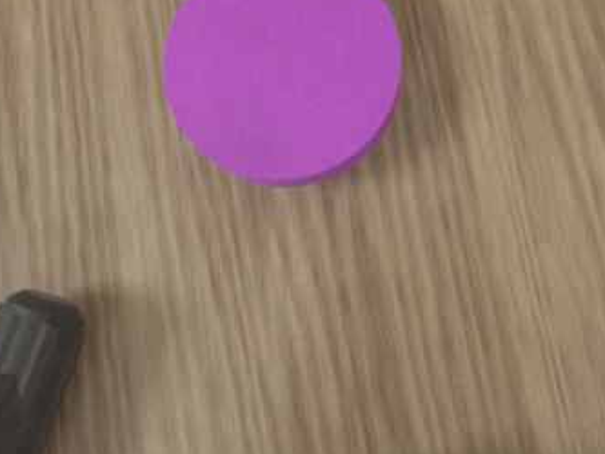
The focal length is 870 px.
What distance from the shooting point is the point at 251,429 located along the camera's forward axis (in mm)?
217

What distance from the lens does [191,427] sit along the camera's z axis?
0.219 m

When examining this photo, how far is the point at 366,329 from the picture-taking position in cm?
21.6

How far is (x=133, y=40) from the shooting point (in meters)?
0.231
